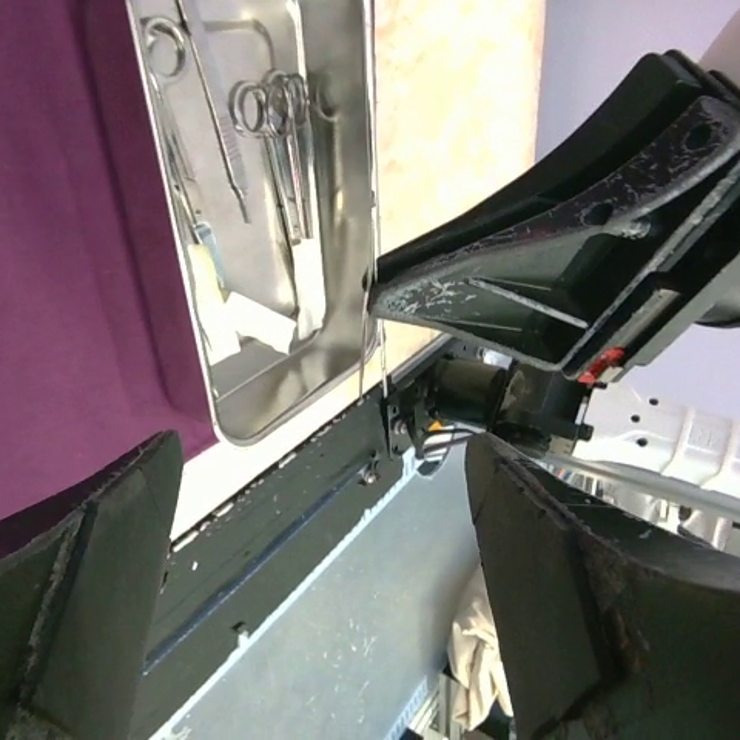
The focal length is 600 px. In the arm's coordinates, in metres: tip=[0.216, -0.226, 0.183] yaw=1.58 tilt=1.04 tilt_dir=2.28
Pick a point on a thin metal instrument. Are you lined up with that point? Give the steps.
Thin metal instrument: pixel (205, 54)
Going straight down, the gripper lands at: (5, 348)
Gap right in the image ≈ 0.115 m
Gap up in the image ≈ 0.130 m
Image right, in the arm's axes = (cos(yaw), sin(yaw)) = (cos(1.58), sin(1.58)) = (-0.009, 1.000)
Image up, in the arm's axes = (-sin(yaw), cos(yaw)) = (-1.000, -0.009)
Move = gap right · image right + gap up · image up = 0.115 · (-0.009, 1.000) + 0.130 · (-1.000, -0.009) = (-0.131, 0.114) m
New position = tip + move = (0.216, -0.226) + (-0.131, 0.114) = (0.085, -0.112) m
Length of the move = √((-0.131)² + 0.114²) = 0.174 m
Lined up (within 0.02 m)? 0.174 ≥ 0.02, so no
